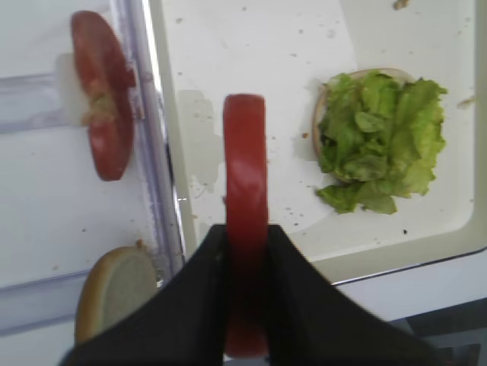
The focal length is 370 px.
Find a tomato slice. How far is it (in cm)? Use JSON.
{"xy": [244, 112], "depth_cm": 10.9}
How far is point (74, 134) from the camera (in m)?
0.254
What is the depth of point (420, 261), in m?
0.292
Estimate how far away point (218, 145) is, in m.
0.270
